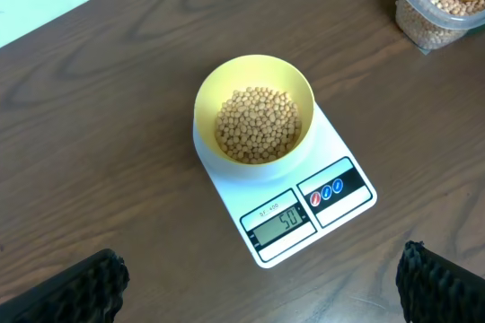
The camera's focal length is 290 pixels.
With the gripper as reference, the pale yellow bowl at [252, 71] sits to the left.
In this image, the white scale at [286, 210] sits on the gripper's right.
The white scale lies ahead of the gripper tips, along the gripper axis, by 195 millimetres.
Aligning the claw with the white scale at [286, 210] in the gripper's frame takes 28 millimetres to the right and 117 millimetres down.
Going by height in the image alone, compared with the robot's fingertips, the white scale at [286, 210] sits higher.
